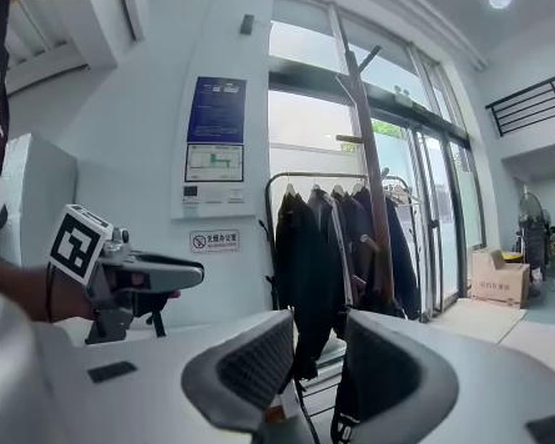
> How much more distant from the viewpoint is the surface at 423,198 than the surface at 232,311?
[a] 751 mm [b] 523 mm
[a] 751 mm
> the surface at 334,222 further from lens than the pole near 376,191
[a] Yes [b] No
[a] Yes
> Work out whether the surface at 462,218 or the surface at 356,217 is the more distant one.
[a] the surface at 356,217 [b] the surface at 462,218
[b] the surface at 462,218
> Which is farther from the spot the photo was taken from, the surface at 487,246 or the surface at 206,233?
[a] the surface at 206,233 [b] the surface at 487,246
[b] the surface at 487,246
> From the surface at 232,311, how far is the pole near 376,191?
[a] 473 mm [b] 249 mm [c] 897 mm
[c] 897 mm
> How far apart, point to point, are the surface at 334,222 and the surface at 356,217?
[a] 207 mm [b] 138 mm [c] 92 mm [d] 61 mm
[b] 138 mm
